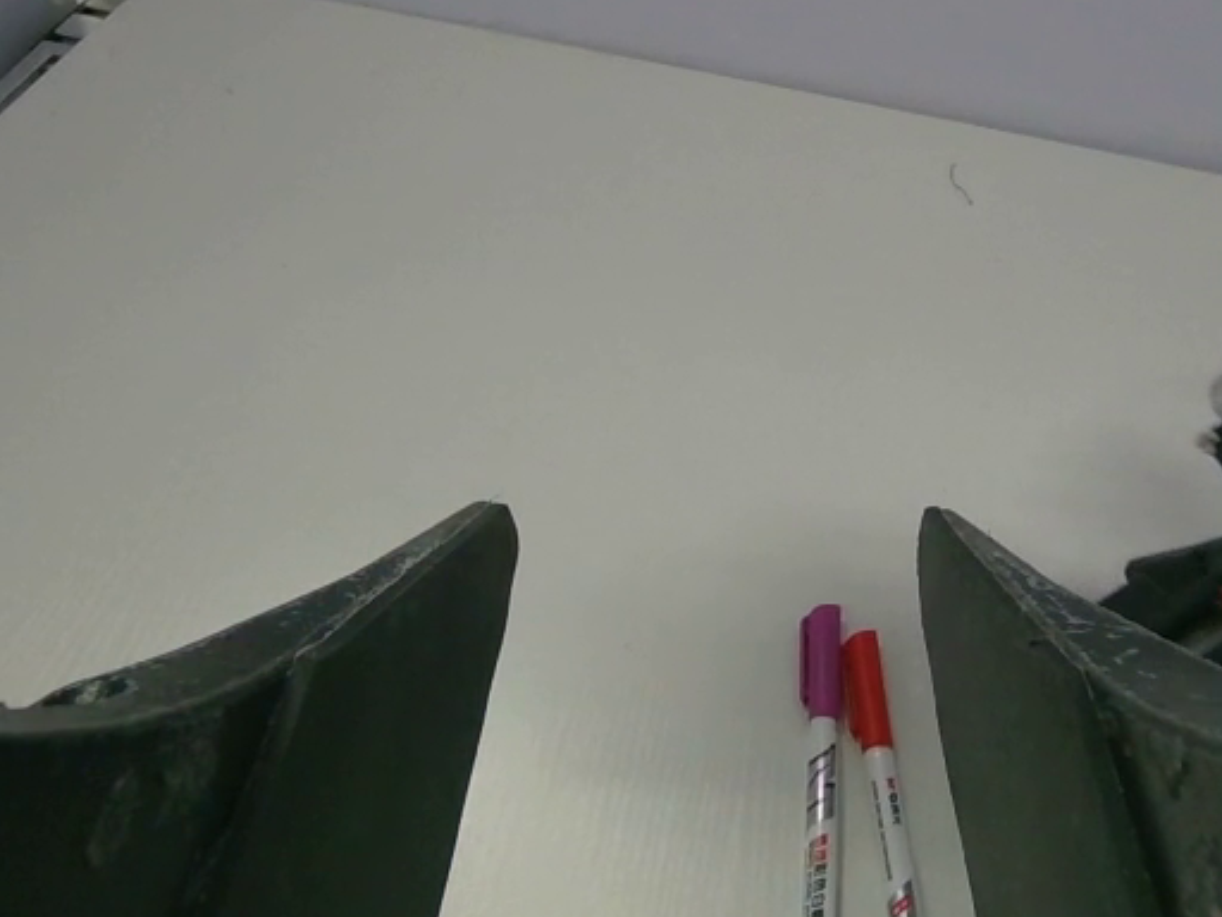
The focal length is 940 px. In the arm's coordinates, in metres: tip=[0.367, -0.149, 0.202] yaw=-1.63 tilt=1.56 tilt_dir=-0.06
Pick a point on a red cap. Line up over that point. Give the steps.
Red cap: pixel (862, 650)
Spot straight below the gripper: (667, 855)
Error right in the picture ≈ 0.064 m
Error up in the picture ≈ 0.069 m
Picture right, in the arm's axes = (cos(yaw), sin(yaw)) = (cos(-1.63), sin(-1.63)) = (-0.059, -0.998)
Picture up, in the arm's axes = (-sin(yaw), cos(yaw)) = (0.998, -0.059)
Move = error right * picture right + error up * picture up = 0.064 * (-0.059, -0.998) + 0.069 * (0.998, -0.059) = (0.065, -0.068) m
New position = tip + move = (0.367, -0.149) + (0.065, -0.068) = (0.432, -0.217) m
Distance to move = sqrt(0.065^2 + (-0.068)^2) = 0.094 m
Lined up already (within 0.02 m)? 0.094 >= 0.02, so no
